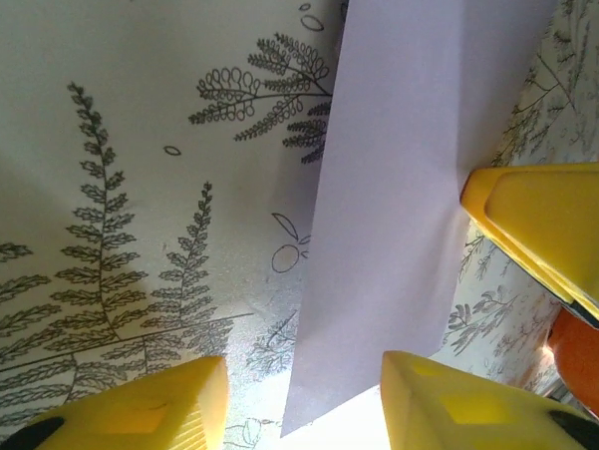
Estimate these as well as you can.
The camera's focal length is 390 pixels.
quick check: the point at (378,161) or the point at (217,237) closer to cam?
point at (217,237)
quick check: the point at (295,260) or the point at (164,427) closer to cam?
point at (164,427)
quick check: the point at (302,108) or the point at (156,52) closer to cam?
point at (156,52)
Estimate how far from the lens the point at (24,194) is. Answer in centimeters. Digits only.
5.9
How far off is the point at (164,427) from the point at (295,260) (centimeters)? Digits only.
5.2
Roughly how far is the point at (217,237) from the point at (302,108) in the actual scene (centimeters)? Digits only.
3.4
